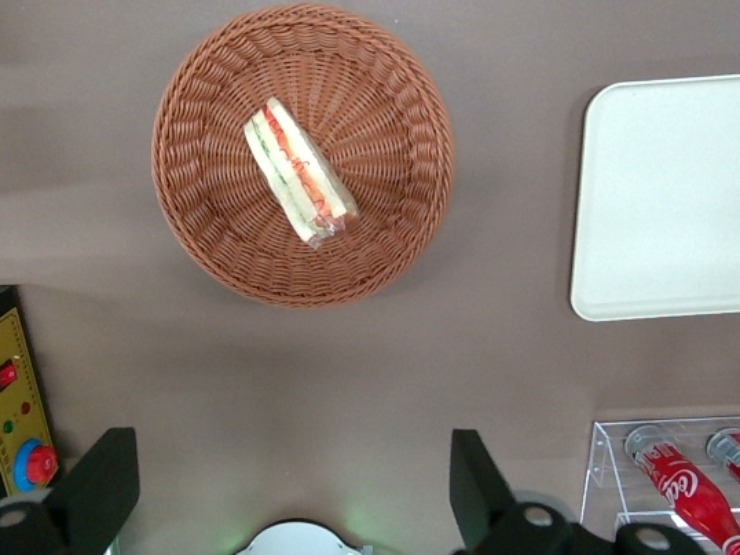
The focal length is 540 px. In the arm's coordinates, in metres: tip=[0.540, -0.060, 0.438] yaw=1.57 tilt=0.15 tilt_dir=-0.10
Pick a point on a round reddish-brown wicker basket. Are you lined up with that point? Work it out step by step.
Round reddish-brown wicker basket: at (351, 83)
Spot straight below the gripper: (326, 215)
Offset right in the image: about 0.024 m
Offset up in the image: about 0.109 m
Image right, in the arm's axes = (cos(yaw), sin(yaw)) = (cos(1.57), sin(1.57)) = (0.001, 1.000)
Image up, in the arm's axes = (-sin(yaw), cos(yaw)) = (-1.000, 0.001)
Move = offset right * image right + offset up * image up = 0.024 * (0.001, 1.000) + 0.109 * (-1.000, 0.001) = (-0.109, 0.024) m
New position = tip + move = (0.540, -0.060) + (-0.109, 0.024) = (0.431, -0.036) m
Length of the move = sqrt((-0.109)^2 + 0.024^2) = 0.112 m
Lined up (within 0.02 m)? 0.112 >= 0.02, so no
